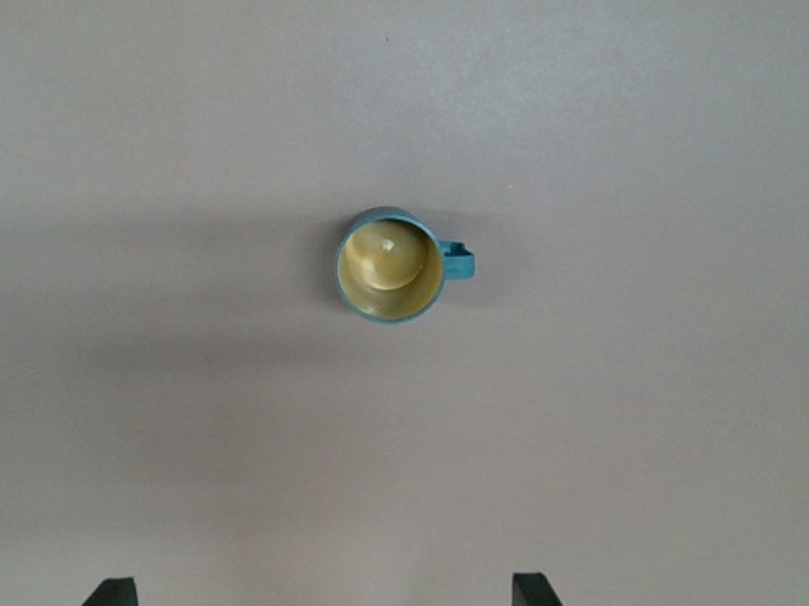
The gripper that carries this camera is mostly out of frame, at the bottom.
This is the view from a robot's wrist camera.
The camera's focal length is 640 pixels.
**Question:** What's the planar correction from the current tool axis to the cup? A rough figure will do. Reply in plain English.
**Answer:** Translate 4 cm to the right and 9 cm up.

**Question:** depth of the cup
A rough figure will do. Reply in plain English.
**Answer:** Roughly 55 cm from the viewpoint.

